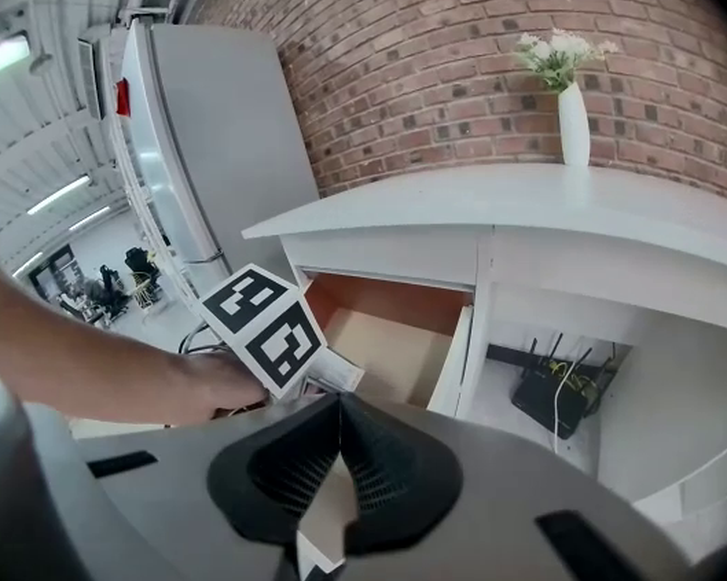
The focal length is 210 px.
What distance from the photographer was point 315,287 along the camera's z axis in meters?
0.406

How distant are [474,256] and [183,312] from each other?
121.78 inches

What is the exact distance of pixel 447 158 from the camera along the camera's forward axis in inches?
23.53

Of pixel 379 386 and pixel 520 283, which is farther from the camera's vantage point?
pixel 379 386

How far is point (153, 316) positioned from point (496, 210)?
410.3cm

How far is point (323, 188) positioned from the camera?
92.5 cm

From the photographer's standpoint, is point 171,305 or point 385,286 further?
point 171,305

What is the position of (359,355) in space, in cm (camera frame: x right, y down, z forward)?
(-0.6, 11.6, 36.4)

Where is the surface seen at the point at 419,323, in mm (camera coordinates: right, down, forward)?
(91, 52, 329)

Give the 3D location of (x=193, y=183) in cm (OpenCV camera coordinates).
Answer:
(-47.8, -31.3, 44.6)

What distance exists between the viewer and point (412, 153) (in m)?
0.644

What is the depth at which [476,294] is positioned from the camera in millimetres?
206

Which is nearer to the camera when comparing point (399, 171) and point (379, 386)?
point (379, 386)

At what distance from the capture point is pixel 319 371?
0.266 meters

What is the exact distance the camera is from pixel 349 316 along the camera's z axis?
1.410 ft

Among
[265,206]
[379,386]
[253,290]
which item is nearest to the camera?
[253,290]

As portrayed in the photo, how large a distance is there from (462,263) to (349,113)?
0.806 metres

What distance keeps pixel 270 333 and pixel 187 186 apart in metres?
0.615

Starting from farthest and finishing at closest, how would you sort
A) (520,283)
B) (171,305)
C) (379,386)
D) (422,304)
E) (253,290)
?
(171,305)
(379,386)
(422,304)
(520,283)
(253,290)

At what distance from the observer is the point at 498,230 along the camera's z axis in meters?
0.156

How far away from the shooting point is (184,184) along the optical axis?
426 millimetres

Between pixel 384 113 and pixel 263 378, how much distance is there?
839mm

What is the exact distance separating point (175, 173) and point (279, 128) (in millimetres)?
440
